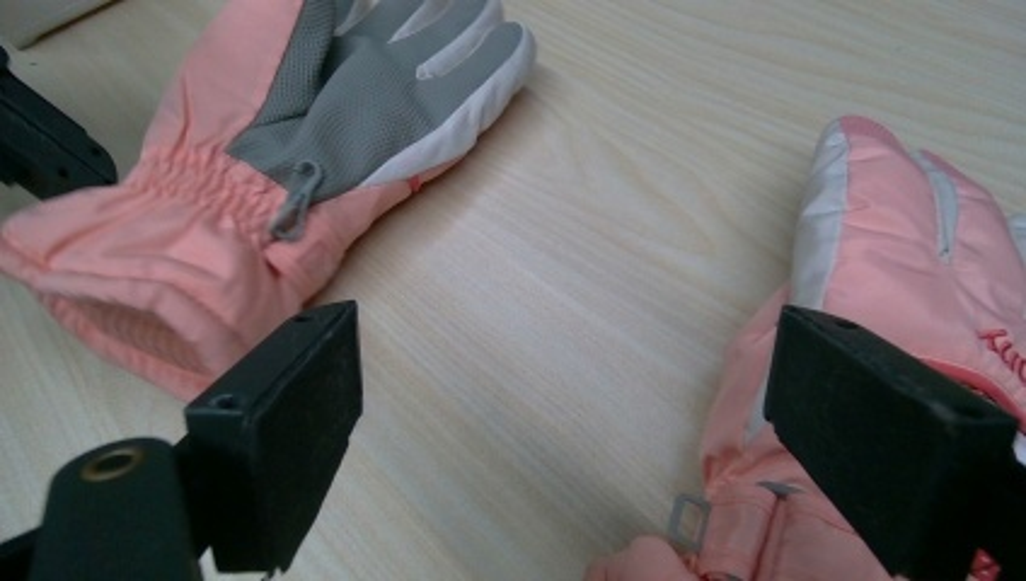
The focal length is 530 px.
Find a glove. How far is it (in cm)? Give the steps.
Location: (310, 119)
Endpoints: (182, 66), (352, 238)
Size in the image = sqrt((352 - 182)^2 + (238 - 66)^2) = 242 px
Physical size ≈ 8.4 cm
Distance from the camera = focal length * physical size / size in the image = 530 * 8.4 / 242 = 18.4 cm
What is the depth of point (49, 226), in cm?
15.5
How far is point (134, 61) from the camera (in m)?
0.267
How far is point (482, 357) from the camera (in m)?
0.174
